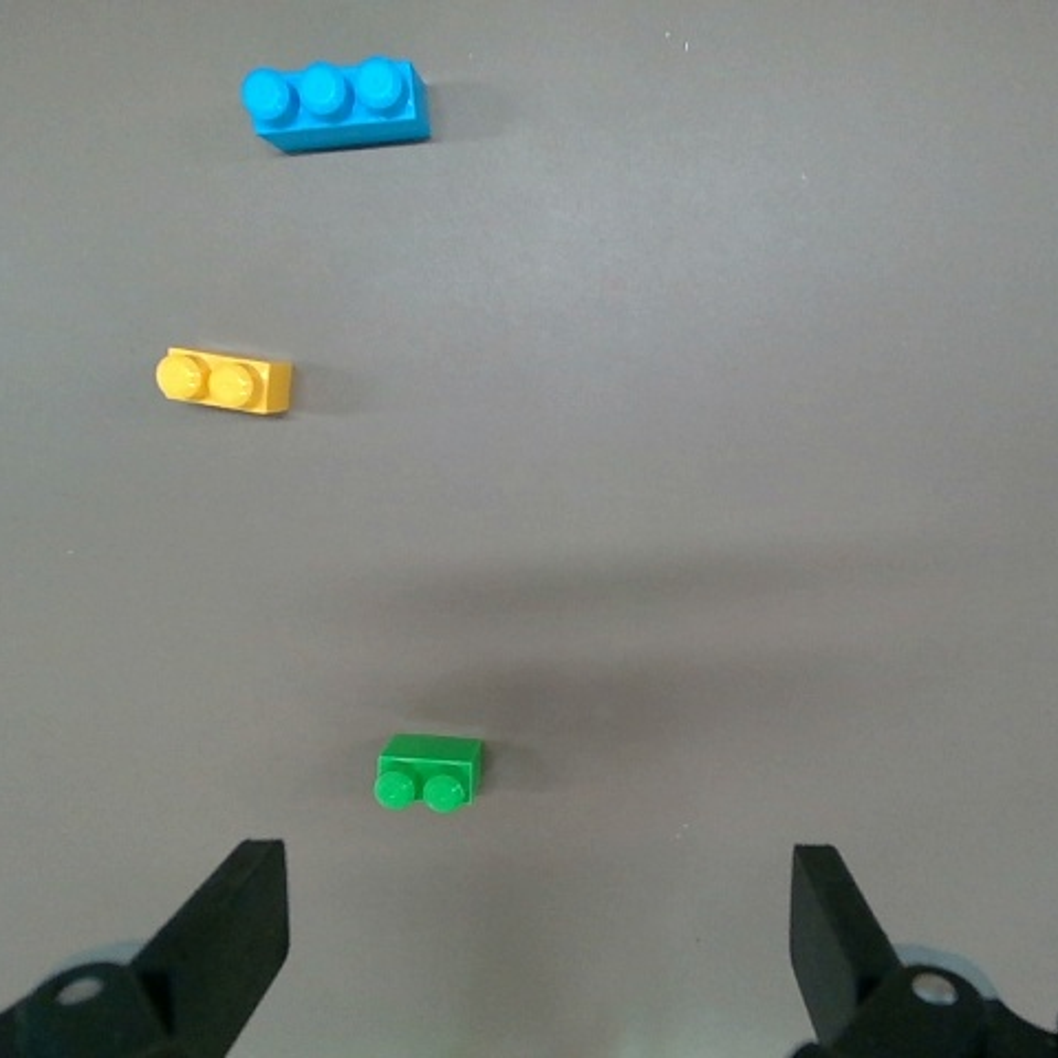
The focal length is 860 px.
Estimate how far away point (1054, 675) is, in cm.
57.4
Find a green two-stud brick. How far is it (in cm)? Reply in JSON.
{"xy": [428, 776], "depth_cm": 55.3}
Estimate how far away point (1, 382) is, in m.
0.550
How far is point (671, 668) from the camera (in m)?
0.579
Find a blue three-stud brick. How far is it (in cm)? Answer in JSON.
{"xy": [338, 104], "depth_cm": 47.1}
